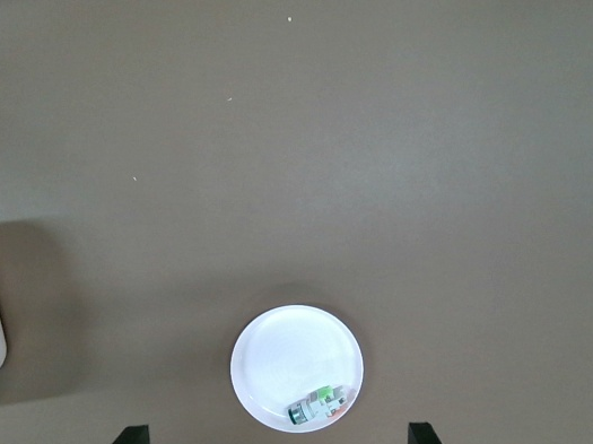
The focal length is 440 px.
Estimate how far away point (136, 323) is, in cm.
61.8
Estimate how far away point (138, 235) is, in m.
0.602
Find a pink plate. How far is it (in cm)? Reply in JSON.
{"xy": [284, 362], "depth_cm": 61.7}
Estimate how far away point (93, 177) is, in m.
0.593
